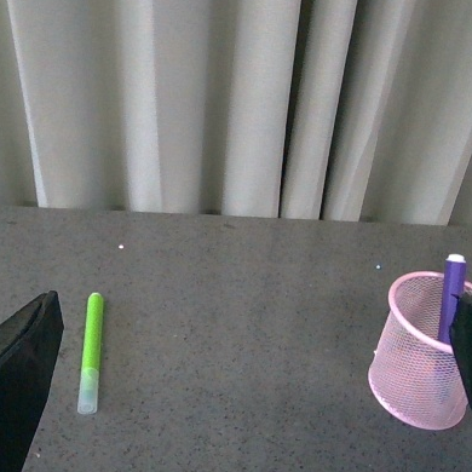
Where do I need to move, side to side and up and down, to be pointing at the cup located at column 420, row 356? right: 151 mm, then down: 205 mm
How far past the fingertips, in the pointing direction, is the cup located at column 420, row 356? 180 mm
